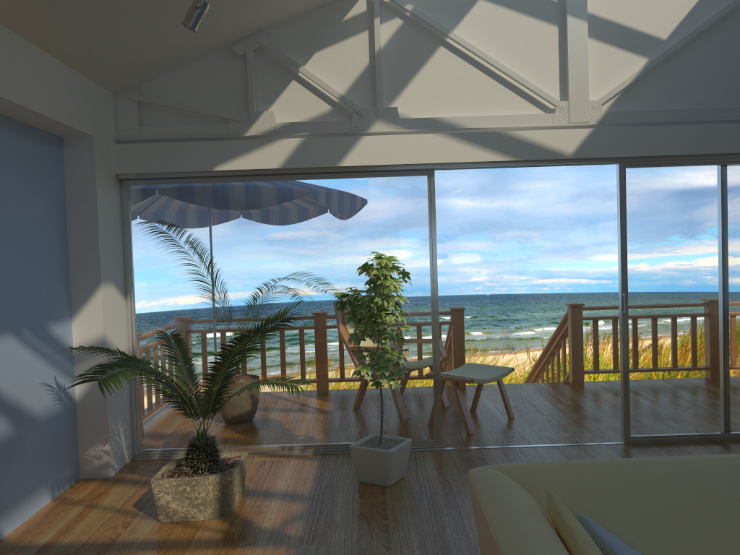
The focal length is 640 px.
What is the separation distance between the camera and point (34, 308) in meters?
3.66

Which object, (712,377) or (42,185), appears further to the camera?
(712,377)

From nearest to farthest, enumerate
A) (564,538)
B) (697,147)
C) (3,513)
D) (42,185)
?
1. (564,538)
2. (3,513)
3. (42,185)
4. (697,147)

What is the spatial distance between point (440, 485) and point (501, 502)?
202cm

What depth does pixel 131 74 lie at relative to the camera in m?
4.22

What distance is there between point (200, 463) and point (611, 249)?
8849 millimetres

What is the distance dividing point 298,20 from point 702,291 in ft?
11.1

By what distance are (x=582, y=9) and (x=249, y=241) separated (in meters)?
2.80

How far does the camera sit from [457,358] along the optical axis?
6.49 metres

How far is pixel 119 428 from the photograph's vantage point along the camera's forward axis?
4329mm

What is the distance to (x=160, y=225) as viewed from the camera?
4.52 m

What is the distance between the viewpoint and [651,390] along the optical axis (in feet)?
14.8

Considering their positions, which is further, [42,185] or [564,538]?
[42,185]

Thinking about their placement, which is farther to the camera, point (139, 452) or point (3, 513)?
point (139, 452)

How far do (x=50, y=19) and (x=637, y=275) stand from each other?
3.91m

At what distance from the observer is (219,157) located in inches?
172

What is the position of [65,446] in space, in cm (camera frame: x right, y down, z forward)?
(-189, 105, 398)

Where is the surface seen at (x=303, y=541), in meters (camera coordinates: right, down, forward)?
(-0.32, 1.29, 3.13)

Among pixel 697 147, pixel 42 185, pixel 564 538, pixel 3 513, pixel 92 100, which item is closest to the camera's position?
pixel 564 538

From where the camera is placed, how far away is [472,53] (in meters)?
4.41

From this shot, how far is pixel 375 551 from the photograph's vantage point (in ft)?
9.85

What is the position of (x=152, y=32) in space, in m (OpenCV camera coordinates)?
(-1.29, -1.44, 3.78)

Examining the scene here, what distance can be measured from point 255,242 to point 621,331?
8.67 ft
